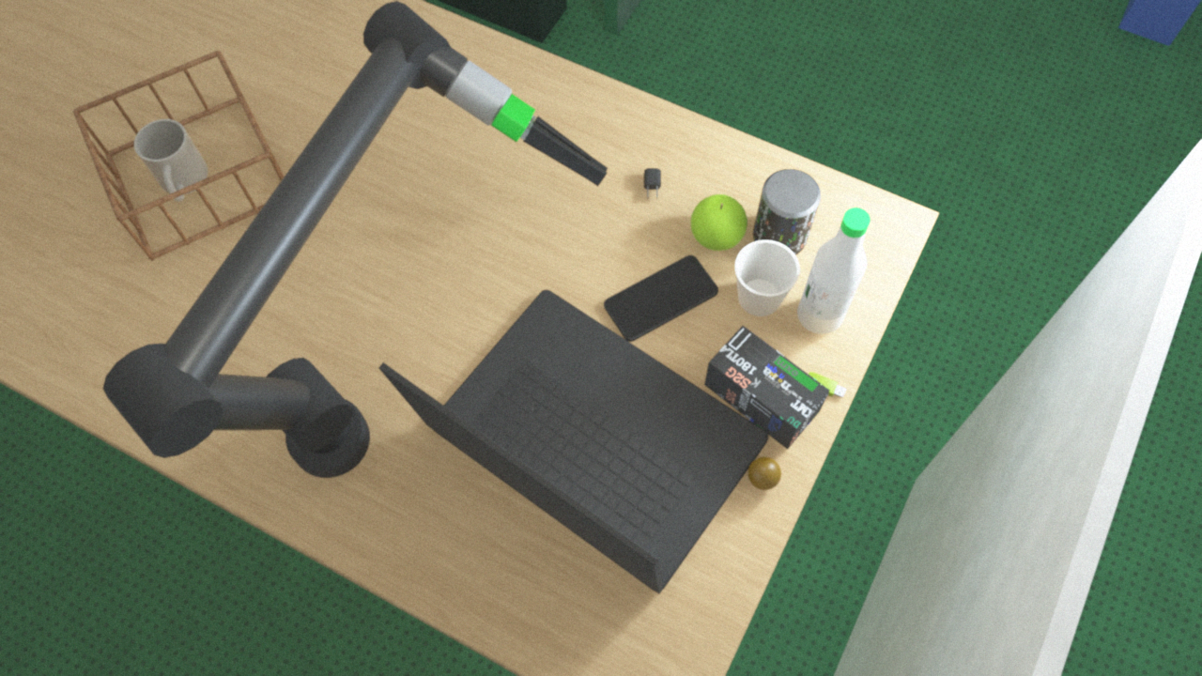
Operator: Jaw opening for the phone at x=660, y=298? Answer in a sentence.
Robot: Width-wise, the phone at x=660, y=298 comes in at 0.07 m.
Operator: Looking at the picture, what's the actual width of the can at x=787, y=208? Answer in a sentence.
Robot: From the image, the width of the can at x=787, y=208 is estimated at 0.07 m.
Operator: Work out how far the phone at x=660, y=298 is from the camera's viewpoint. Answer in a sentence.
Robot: Measured from the camera, the phone at x=660, y=298 is 1.35 m away.
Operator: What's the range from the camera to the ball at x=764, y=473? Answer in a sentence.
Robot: The range from the camera to the ball at x=764, y=473 is 1.22 m.
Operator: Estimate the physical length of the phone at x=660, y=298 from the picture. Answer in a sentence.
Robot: Judging from the image, the phone at x=660, y=298 is about 0.14 m long.
